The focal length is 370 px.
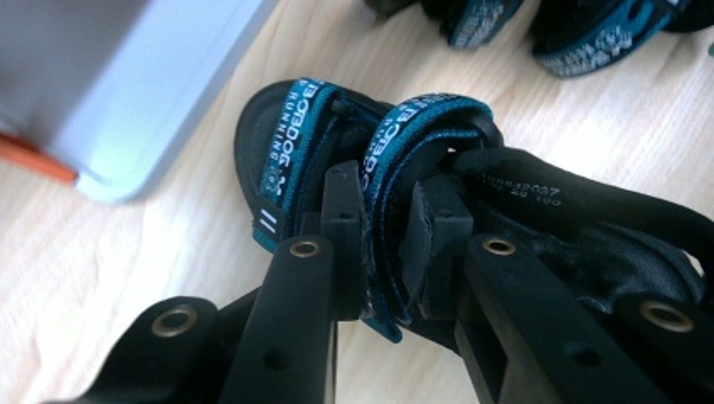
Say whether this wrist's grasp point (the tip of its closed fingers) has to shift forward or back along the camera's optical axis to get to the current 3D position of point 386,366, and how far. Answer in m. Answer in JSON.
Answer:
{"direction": "forward", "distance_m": 0.068}

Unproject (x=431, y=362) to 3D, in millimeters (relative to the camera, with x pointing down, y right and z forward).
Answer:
(77, 36, 175)

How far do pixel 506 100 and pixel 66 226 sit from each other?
238 mm

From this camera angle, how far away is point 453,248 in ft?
0.271

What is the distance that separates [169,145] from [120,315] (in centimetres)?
9.1

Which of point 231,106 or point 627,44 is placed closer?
point 627,44

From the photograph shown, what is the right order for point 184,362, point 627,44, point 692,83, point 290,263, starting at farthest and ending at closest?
point 692,83
point 627,44
point 290,263
point 184,362

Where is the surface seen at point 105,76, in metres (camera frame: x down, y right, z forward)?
(-0.066, -0.133, 0.192)

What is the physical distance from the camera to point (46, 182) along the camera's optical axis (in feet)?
0.638

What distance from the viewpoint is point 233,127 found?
19.2cm

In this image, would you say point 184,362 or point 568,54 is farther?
point 568,54

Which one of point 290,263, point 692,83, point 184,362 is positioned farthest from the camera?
point 692,83

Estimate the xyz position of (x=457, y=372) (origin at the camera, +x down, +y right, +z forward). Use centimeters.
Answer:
(8.1, 4.8, 17.3)

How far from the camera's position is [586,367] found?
0.159 feet

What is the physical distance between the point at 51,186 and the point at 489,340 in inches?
8.98

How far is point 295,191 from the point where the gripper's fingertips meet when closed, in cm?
3.2

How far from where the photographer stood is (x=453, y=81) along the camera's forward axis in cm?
18.8

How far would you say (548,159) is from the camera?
18.1 cm

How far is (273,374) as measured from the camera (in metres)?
0.049

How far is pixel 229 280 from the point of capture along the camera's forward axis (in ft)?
0.604

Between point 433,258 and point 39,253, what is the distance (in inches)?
8.44

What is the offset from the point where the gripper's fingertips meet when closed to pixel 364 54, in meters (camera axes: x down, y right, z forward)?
(-0.073, -0.001, 0.084)

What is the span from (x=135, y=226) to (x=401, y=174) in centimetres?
15.7

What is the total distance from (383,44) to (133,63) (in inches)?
5.19

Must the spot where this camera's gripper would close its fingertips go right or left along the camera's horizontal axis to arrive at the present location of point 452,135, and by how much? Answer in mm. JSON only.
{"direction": "right", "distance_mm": 24}

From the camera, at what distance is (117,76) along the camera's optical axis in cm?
19.1
